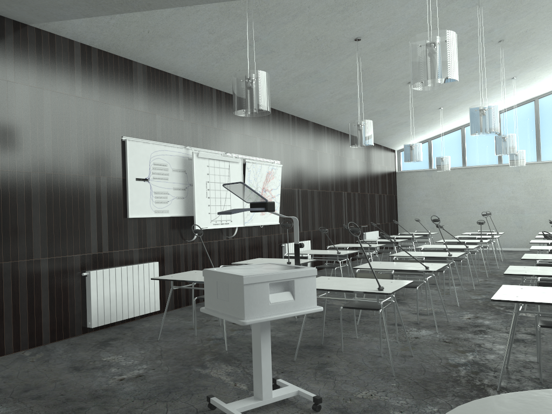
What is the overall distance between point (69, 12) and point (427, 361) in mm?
4401

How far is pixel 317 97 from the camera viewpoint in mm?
9108

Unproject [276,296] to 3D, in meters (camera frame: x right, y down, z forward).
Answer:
(0.00, 0.54, 2.92)

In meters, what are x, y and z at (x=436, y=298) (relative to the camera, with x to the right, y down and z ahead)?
(2.29, 1.31, 6.80)

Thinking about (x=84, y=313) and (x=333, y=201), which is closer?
(x=84, y=313)

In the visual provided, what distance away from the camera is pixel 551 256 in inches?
234

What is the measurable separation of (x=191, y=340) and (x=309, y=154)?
6064 millimetres

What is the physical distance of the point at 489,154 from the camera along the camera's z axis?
14.5 m

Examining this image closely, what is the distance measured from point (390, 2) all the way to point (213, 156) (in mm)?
3213

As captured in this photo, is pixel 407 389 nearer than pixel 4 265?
Yes

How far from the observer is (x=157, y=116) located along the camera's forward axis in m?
6.36

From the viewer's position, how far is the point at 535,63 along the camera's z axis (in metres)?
10.8

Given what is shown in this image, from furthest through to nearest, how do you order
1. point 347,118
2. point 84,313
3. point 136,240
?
1. point 347,118
2. point 136,240
3. point 84,313

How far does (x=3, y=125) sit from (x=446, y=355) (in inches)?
182

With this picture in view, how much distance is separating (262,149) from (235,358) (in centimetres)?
494

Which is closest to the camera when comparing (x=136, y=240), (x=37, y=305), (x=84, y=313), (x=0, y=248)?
(x=0, y=248)

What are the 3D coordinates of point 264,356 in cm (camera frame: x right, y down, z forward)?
(-7, 96, 309)

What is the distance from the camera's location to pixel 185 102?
6874 millimetres

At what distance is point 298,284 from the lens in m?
3.00

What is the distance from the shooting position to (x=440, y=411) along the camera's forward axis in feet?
10.0

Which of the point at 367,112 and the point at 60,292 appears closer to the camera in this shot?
the point at 60,292

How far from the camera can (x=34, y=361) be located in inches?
171

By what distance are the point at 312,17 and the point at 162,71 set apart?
7.00 feet
